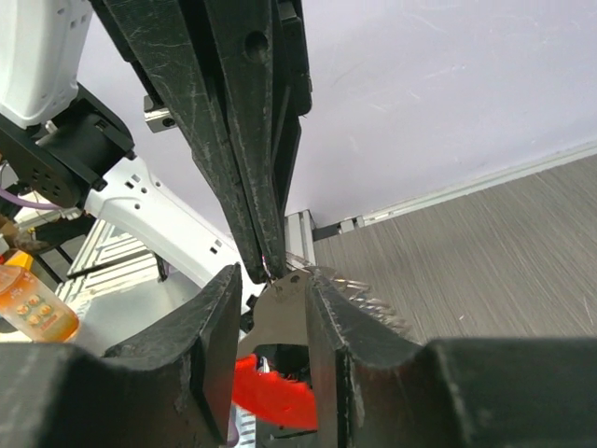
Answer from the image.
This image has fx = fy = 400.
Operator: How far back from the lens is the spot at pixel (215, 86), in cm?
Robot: Around 13.4 centimetres.
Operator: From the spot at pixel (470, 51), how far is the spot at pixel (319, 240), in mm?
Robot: approx 372 millimetres
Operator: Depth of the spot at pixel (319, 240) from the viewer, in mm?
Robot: Depth: 714 millimetres.
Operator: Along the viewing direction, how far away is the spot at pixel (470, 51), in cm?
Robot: About 60.6 centimetres from the camera.
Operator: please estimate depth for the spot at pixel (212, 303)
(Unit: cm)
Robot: It's 10.4 centimetres away.
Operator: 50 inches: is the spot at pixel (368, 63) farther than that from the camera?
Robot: no
